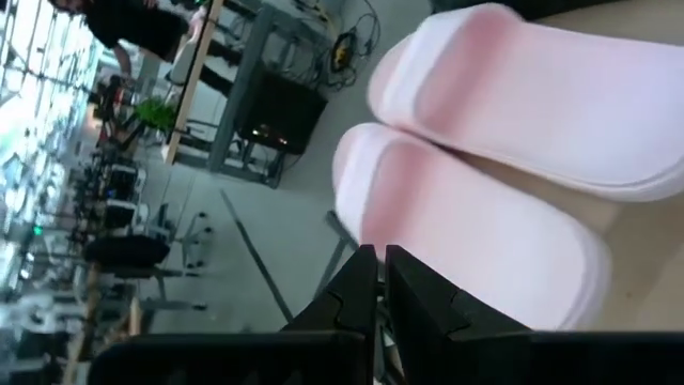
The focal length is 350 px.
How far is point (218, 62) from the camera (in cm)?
251.7
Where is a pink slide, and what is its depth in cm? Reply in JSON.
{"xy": [554, 101], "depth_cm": 19.8}
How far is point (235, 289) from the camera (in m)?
2.992
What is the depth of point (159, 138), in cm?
254.2
